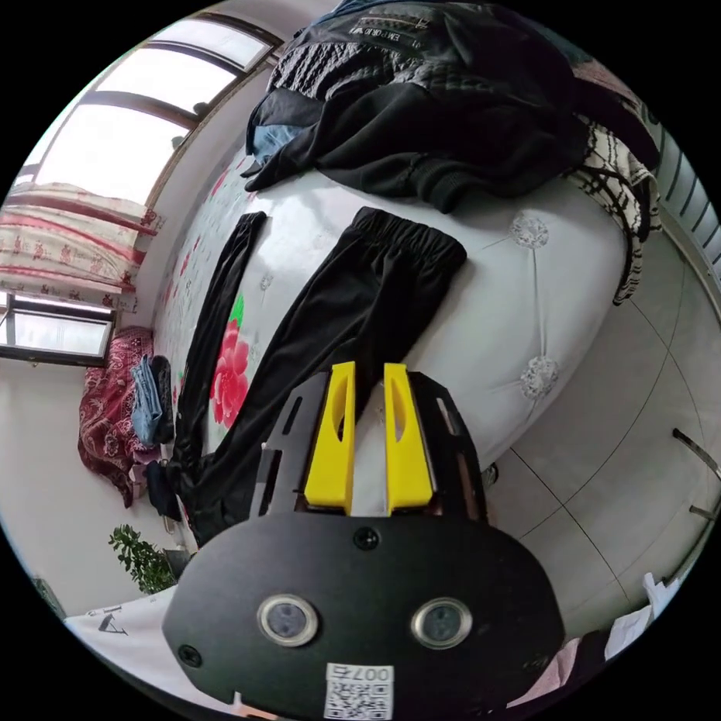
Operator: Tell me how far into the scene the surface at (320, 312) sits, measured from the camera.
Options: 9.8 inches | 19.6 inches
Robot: 9.8 inches
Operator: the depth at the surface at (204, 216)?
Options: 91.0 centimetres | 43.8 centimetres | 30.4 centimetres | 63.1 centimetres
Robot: 91.0 centimetres
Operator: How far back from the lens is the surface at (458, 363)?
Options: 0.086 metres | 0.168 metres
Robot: 0.168 metres
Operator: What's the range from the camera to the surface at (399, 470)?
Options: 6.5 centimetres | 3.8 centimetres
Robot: 6.5 centimetres
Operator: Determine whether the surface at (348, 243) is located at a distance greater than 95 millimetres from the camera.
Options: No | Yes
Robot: Yes
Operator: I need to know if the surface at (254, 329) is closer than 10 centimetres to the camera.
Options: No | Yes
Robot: No
